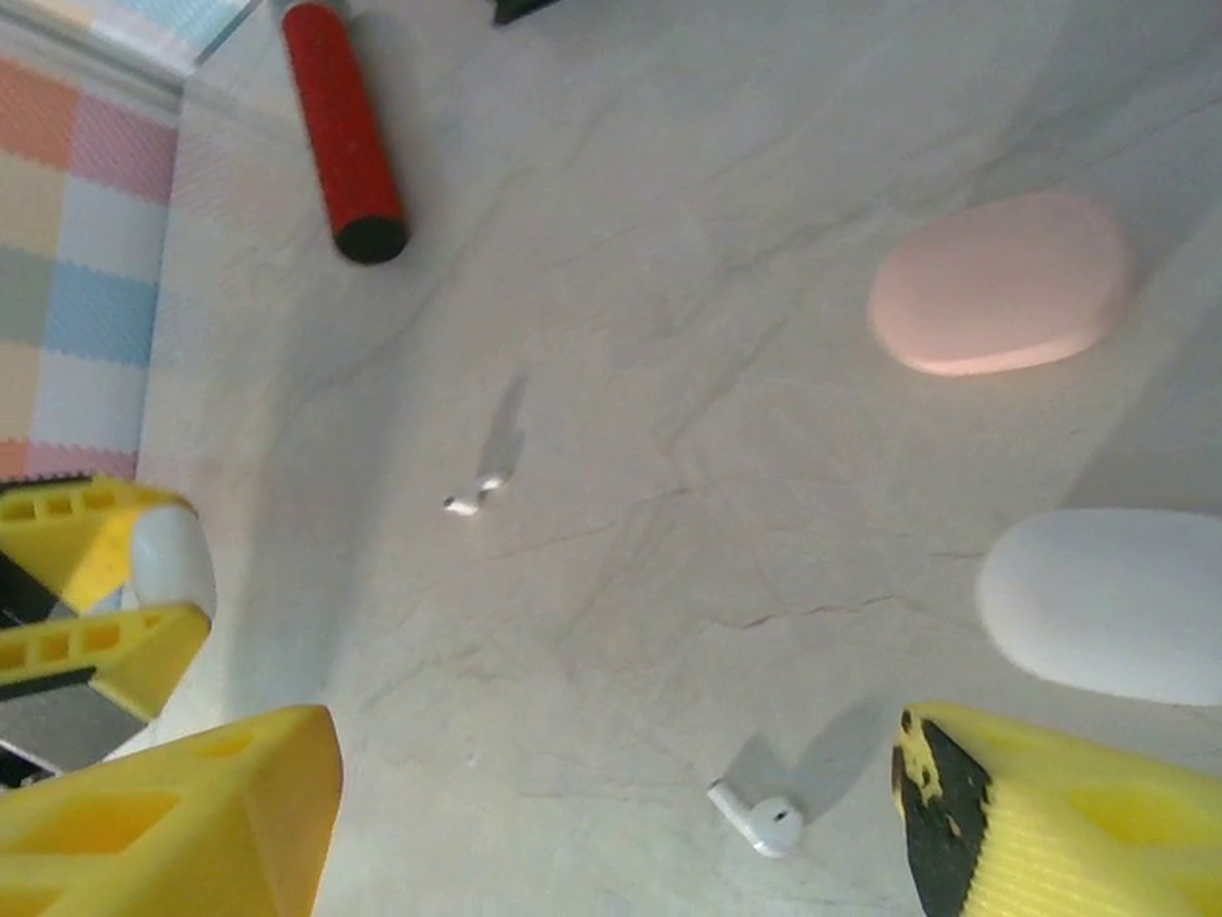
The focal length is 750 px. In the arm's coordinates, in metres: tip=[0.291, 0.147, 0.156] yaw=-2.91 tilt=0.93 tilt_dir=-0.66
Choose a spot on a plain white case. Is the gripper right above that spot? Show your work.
Plain white case: at (1106, 604)
Spot straight below the gripper: (966, 676)
Offset right in the image ≈ 0.039 m
Offset up in the image ≈ 0.018 m
Image right, in the arm's axes = (cos(yaw), sin(yaw)) = (cos(-2.91), sin(-2.91)) = (-0.973, -0.230)
Image up, in the arm's axes = (-sin(yaw), cos(yaw)) = (0.230, -0.973)
Move = offset right × image right + offset up × image up = 0.039 × (-0.973, -0.230) + 0.018 × (0.230, -0.973) = (-0.034, -0.026) m
Goal = tip + move = (0.291, 0.147) + (-0.034, -0.026) = (0.257, 0.121) m
Length of the move = √((-0.034)² + (-0.026)²) = 0.043 m
Lined up (within 0.02 m)? 0.043 ≥ 0.02, so no
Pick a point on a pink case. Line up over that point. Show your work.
Pink case: at (995, 283)
Spot straight below the gripper: (966, 676)
Offset right in the image ≈ 0.026 m
Offset up in the image ≈ 0.097 m
Image right, in the arm's axes = (cos(yaw), sin(yaw)) = (cos(-2.91), sin(-2.91)) = (-0.973, -0.230)
Image up, in the arm's axes = (-sin(yaw), cos(yaw)) = (0.230, -0.973)
Move = offset right × image right + offset up × image up = 0.026 × (-0.973, -0.230) + 0.097 × (0.230, -0.973) = (-0.003, -0.100) m
Goal = tip + move = (0.291, 0.147) + (-0.003, -0.100) = (0.288, 0.047) m
Length of the move = √((-0.003)² + (-0.100)²) = 0.100 m
Already lined up (within 0.02 m)? 0.100 ≥ 0.02, so no
